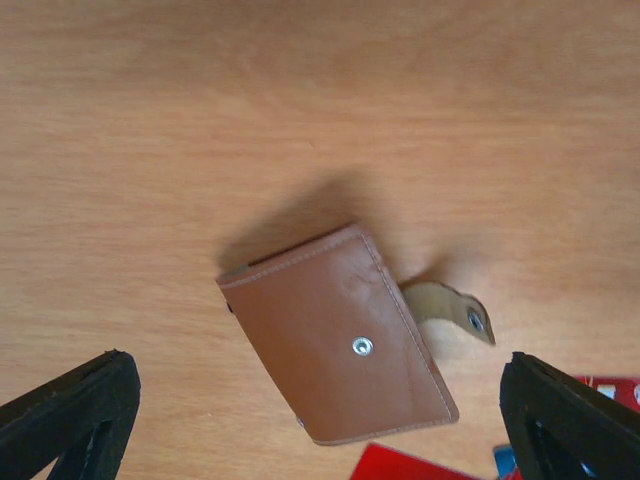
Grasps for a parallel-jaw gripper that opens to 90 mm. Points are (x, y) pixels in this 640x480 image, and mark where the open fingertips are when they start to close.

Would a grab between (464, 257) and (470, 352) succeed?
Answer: Yes

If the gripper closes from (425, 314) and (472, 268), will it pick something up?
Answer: No

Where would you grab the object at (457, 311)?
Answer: [[430, 323], [499, 288]]

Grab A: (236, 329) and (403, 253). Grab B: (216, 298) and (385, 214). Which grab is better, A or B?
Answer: A

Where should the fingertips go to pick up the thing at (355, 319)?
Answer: [[258, 365], [424, 299]]

